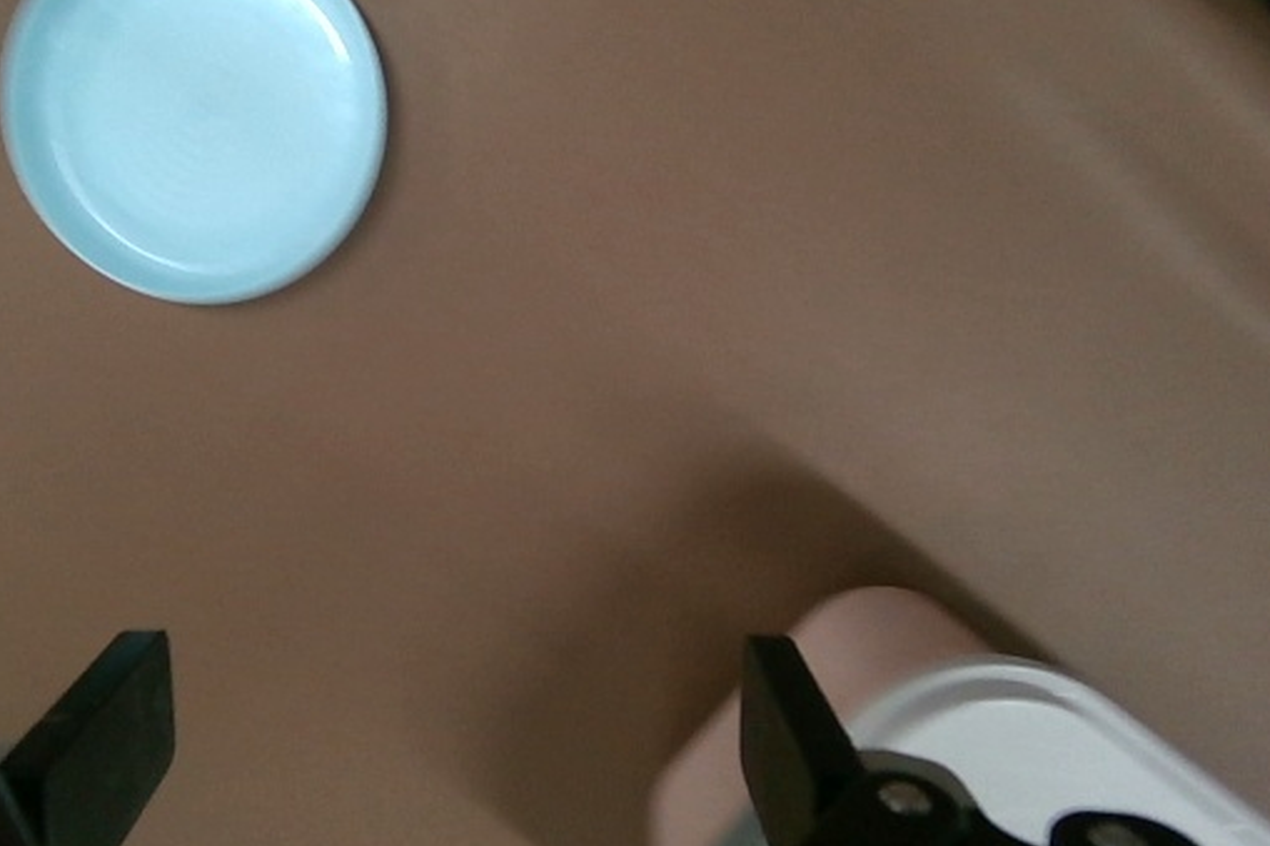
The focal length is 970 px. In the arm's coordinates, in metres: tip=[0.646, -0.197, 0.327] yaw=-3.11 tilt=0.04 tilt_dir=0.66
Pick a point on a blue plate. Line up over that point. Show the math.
Blue plate: pixel (195, 98)
Going straight down, the gripper lands at: (520, 371)
Gap right in the image: about -0.157 m
Gap up in the image: about 0.138 m
Image right, in the arm's axes = (cos(yaw), sin(yaw)) = (cos(-3.11), sin(-3.11)) = (-1.000, -0.032)
Image up, in the arm's axes = (-sin(yaw), cos(yaw)) = (0.032, -1.000)
Move = gap right * image right + gap up * image up = -0.157 * (-1.000, -0.032) + 0.138 * (0.032, -1.000) = (0.161, -0.133) m
Goal = tip + move = (0.646, -0.197) + (0.161, -0.133) = (0.807, -0.330) m
Length of the move = sqrt(0.161^2 + (-0.133)^2) = 0.209 m
Already lined up (within 0.02 m)? 0.209 >= 0.02, so no
